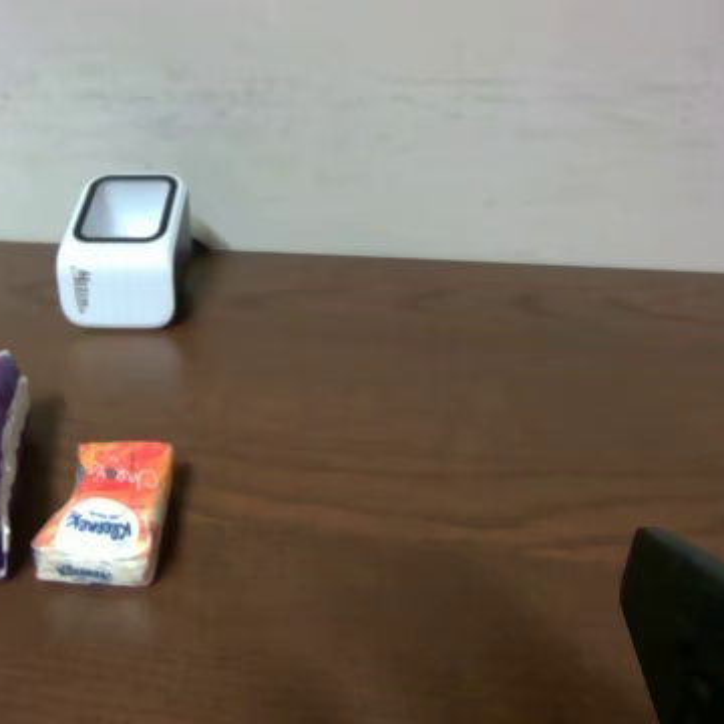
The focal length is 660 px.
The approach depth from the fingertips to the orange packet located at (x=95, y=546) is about 0.148 metres.
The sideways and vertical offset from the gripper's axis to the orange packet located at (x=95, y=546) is 0.081 metres to the left and 0.117 metres down.
